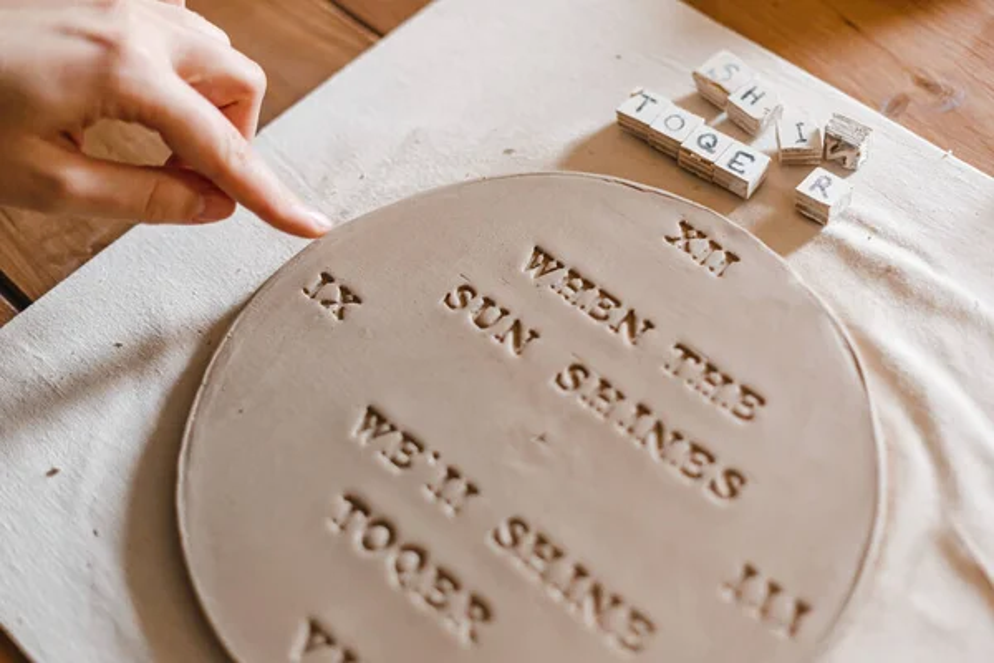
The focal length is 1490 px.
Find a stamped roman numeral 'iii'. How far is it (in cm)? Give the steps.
Location: (767, 602)
Opposite edges: (733, 580), (802, 625)
Apparent size = √((802 − 733)² + (625 − 580)²) = 82 px
Real size ≈ 3.0 cm
Depth = focal length × real size / apparent size = 1490 × 3.0 / 82 = 54.5 cm
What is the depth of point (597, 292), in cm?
61.2
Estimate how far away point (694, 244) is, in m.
0.618
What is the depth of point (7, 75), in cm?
52.6
